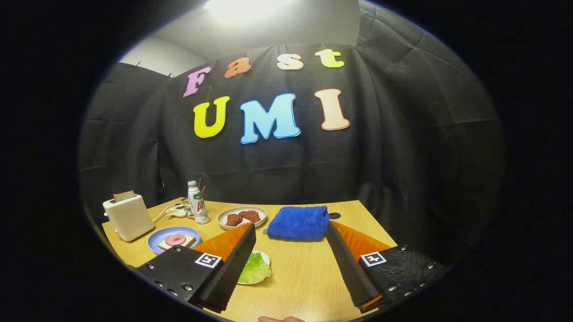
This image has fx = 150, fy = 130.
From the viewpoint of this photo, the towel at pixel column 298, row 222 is 407 mm away.
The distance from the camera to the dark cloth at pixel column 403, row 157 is 583 mm.
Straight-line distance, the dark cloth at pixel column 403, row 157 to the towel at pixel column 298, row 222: 625 mm.
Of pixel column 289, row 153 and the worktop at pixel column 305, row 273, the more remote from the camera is pixel column 289, row 153.
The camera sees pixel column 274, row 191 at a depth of 820 mm.
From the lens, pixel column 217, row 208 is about 680 mm away.
